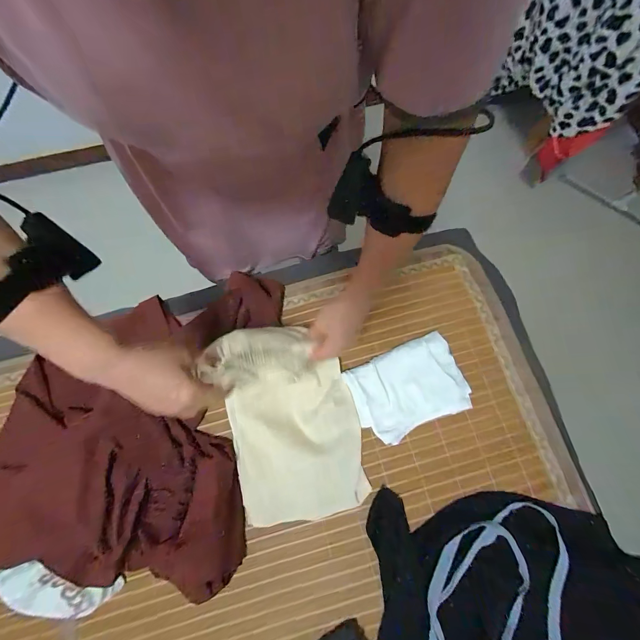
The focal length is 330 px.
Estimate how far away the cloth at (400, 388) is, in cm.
61.0
